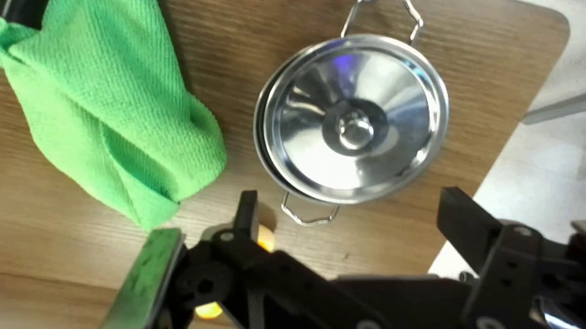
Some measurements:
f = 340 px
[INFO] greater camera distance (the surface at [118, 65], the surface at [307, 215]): surface at [307, 215]
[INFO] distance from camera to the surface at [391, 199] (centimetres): 24.0
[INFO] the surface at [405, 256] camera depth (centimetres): 26.3
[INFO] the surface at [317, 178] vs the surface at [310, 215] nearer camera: surface at [317, 178]
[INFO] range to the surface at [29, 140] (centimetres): 22.8
